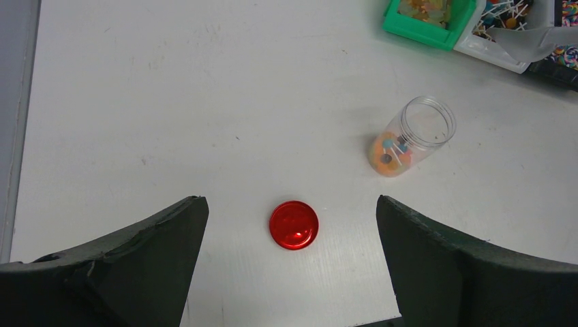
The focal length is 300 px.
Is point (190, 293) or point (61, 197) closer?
point (190, 293)

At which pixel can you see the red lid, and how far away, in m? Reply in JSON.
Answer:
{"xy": [294, 225], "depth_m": 0.391}

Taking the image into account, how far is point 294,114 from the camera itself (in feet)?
1.504

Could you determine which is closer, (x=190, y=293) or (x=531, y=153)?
(x=190, y=293)

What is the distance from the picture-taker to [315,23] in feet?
1.722

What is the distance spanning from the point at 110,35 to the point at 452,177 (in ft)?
1.942

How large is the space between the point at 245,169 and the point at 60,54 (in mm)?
355

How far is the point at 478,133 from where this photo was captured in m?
0.473

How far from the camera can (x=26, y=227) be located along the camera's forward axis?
1.221 feet

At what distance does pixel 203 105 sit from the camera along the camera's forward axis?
17.78 inches

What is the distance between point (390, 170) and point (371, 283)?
15.4 centimetres

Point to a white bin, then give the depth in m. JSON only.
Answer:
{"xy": [501, 26], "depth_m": 0.510}

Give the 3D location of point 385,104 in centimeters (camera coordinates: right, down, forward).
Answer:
(14.9, -9.8, 47.8)

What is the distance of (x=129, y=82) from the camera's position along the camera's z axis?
455 millimetres

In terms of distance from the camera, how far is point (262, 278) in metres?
0.375

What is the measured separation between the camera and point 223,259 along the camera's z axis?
379 millimetres

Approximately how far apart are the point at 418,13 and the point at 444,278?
1.839 feet

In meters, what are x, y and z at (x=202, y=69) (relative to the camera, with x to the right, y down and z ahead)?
(-0.146, -0.153, 0.473)

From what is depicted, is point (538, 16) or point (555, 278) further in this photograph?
point (538, 16)
